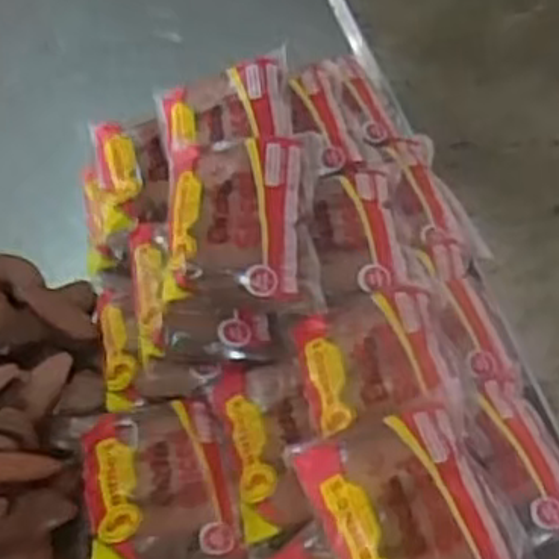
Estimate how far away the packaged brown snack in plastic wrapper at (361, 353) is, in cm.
66.2
